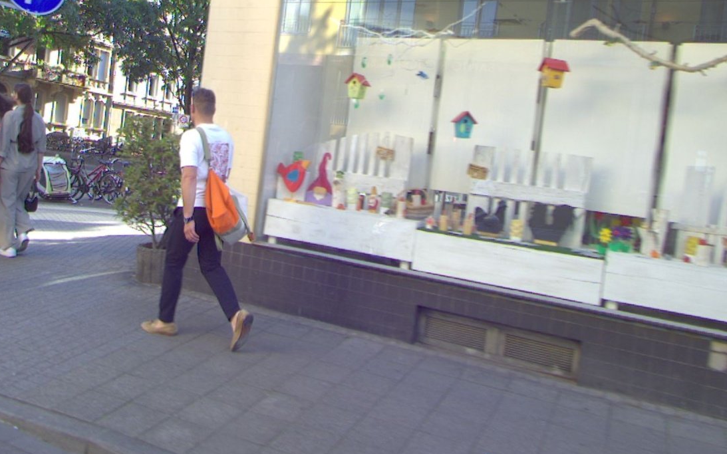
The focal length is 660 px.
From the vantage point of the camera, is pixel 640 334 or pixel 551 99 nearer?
pixel 640 334

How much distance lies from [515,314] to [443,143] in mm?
1609

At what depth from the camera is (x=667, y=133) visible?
5322mm

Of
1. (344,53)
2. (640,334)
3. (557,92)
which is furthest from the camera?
(344,53)

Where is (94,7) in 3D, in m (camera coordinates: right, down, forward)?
(-13.11, -10.26, 30.03)

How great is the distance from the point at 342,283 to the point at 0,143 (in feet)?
12.5

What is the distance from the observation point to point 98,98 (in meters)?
48.7

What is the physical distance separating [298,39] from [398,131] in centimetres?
118

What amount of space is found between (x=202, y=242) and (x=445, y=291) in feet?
6.01

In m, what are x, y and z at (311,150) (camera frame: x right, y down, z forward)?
(-0.51, -0.71, 6.26)

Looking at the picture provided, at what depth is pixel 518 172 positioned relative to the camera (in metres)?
5.28

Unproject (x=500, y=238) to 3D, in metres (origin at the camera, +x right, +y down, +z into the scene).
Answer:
(1.05, 0.07, 5.30)

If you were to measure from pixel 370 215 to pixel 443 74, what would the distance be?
4.52ft

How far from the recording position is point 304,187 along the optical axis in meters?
5.67

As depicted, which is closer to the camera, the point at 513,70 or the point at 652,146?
the point at 652,146

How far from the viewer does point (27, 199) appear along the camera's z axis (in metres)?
6.61

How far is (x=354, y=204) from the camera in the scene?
222 inches

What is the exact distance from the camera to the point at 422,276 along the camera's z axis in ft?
16.7

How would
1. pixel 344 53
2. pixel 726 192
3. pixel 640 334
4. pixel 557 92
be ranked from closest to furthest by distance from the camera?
pixel 640 334 < pixel 726 192 < pixel 557 92 < pixel 344 53

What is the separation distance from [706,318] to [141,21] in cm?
3310

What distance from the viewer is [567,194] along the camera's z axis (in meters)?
5.12

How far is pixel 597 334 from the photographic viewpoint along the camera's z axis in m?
4.61
